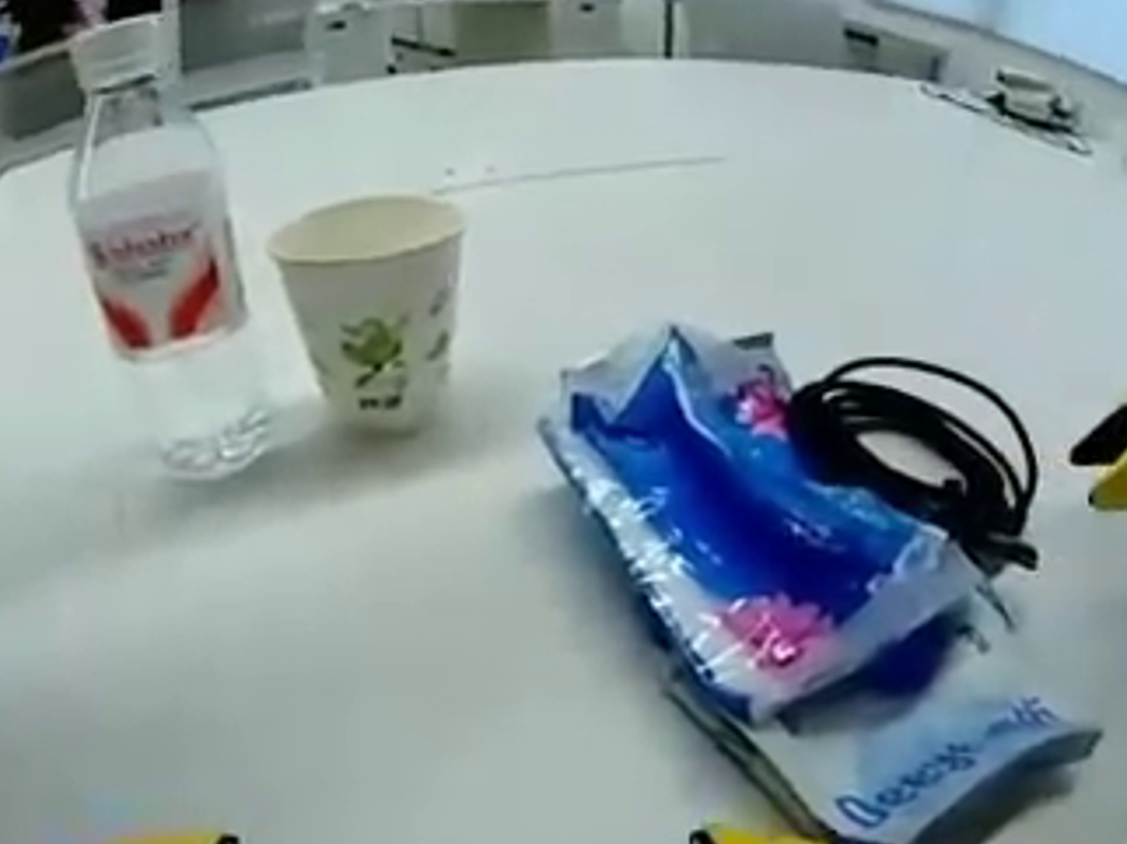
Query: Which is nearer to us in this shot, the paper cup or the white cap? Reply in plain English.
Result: Comparing the paper cup with the white cap, the nearer to the camera is the white cap.
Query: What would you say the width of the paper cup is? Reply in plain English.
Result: The true width of the paper cup is 5.8 centimeters.
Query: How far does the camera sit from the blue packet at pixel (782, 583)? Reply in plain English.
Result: By my estimate, the blue packet at pixel (782, 583) is 19.5 centimeters from the camera.
